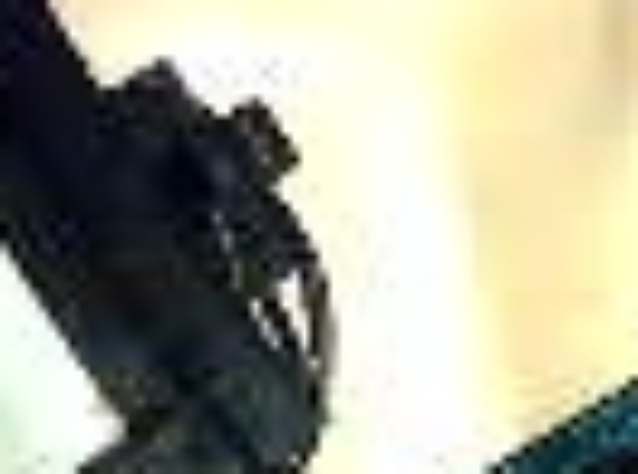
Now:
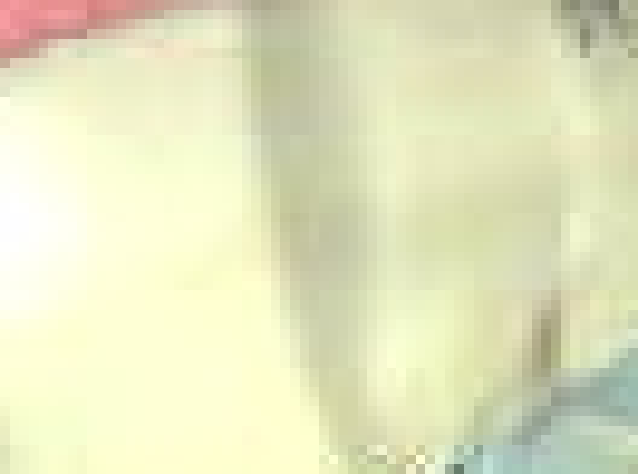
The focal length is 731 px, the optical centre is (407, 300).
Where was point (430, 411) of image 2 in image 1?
out of view
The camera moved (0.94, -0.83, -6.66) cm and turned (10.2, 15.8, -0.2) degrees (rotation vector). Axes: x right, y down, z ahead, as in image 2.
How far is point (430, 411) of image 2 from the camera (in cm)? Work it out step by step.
In image 1: out of view, so can't triangulate
Depth ≈ 39.7 cm
